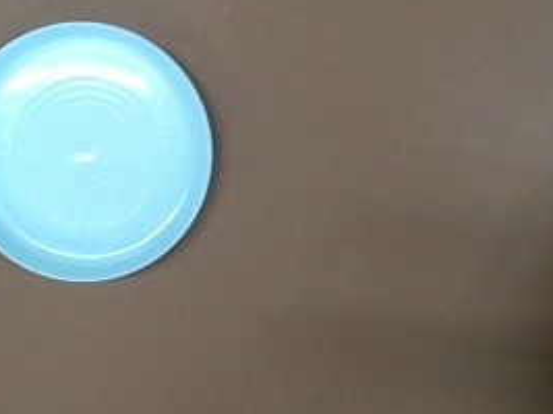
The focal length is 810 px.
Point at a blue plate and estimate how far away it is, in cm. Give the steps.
Pixel: (85, 150)
Endpoints: (82, 23), (82, 280)
Size in the image = 280 - 23 = 257 px
Physical size ≈ 18.5 cm
Distance = focal length · physical size / size in the image = 810 · 18.5 / 257 = 58.3 cm
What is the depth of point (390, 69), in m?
0.586
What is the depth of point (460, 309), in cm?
60.2
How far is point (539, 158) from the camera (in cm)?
59.2
